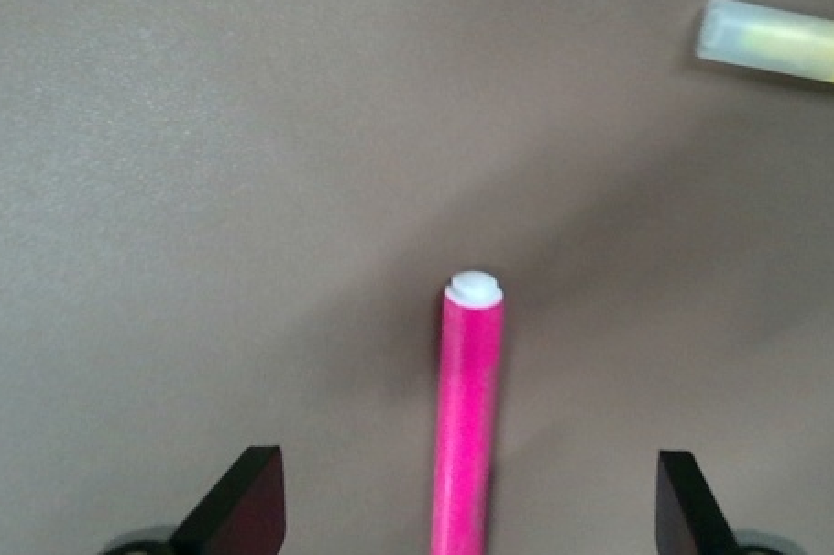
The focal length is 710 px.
If the end effector should aim straight at the yellow pen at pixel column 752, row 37, what in-plane move is needed?
right 6.8 cm; up 10.2 cm
tcp to the yellow pen along the approach axis, how far
2.5 cm
